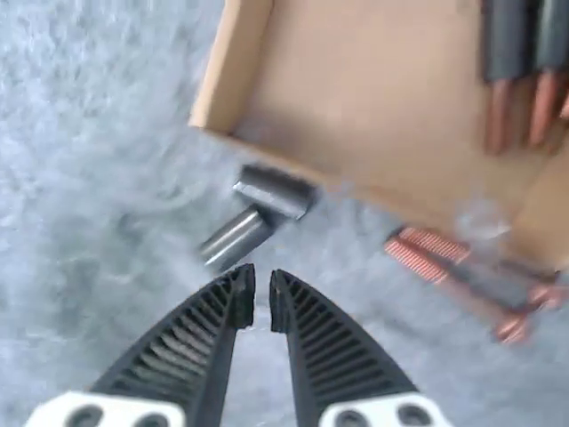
Of the point at (31, 384) and the point at (346, 57), the shallower in depth is the point at (346, 57).
Looking through the camera, the point at (56, 378) is about 0.231 meters away.
Of the point at (286, 124) and the point at (294, 317), the one in front from the camera's view is the point at (294, 317).
